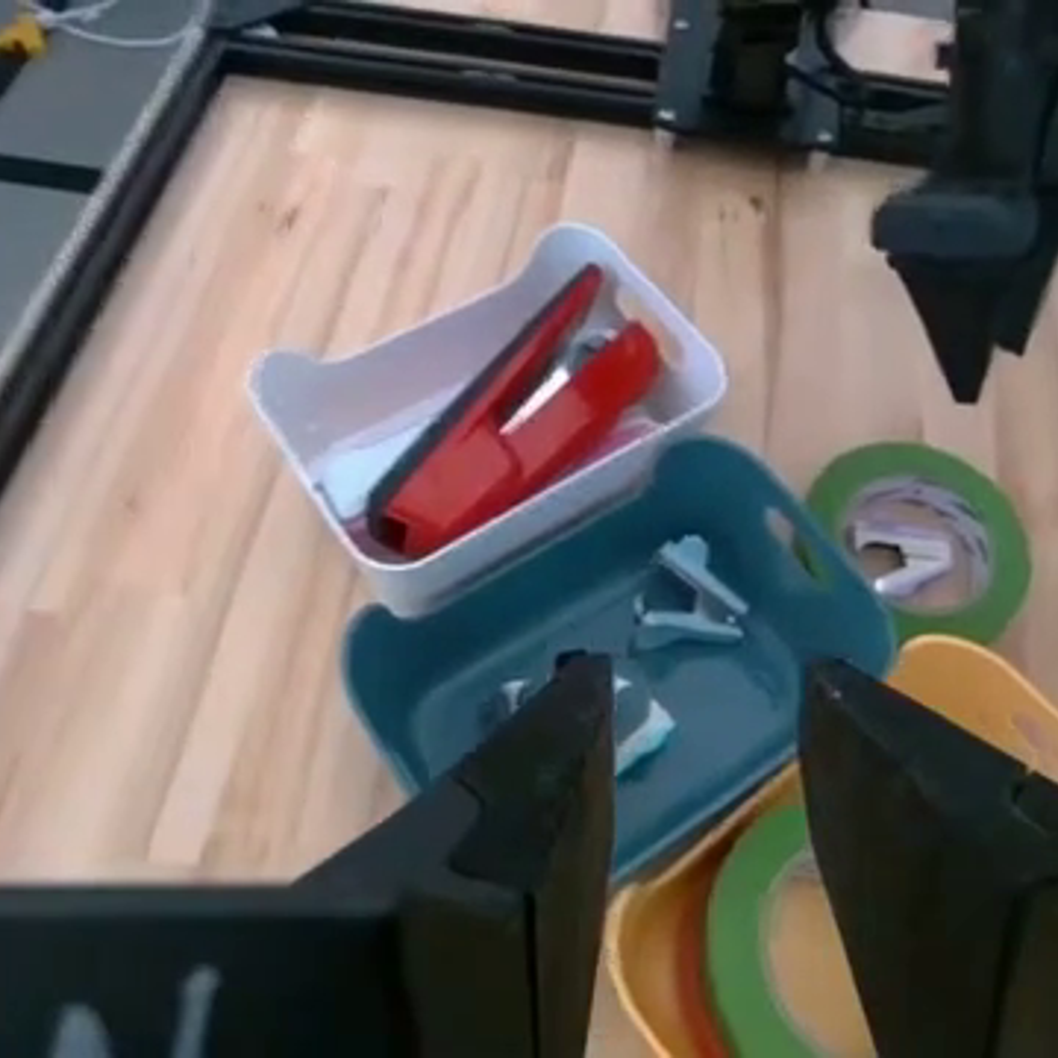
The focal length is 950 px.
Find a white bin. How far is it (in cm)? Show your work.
Location: (345, 409)
Edge pixels: (314, 502), (661, 291)
Size in the image = √((661 − 314)² + (502 − 291)²) = 406 px
Physical size ≈ 20.0 cm
Depth = focal length × physical size ÷ size in the image = 950 × 20.0 ÷ 406 = 46.8 cm
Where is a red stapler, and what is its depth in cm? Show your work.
Location: (530, 421)
Edge pixels: (468, 384), (559, 475)
Size in the image = √((559 − 468)² + (475 − 384)²) = 129 px
Physical size ≈ 5.9 cm
Depth = focal length × physical size ÷ size in the image = 950 × 5.9 ÷ 129 = 43.4 cm
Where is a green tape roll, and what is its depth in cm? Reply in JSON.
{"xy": [900, 471], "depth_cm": 50.8}
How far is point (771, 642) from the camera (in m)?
0.464
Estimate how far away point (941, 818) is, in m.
0.068
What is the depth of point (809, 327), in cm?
58.6
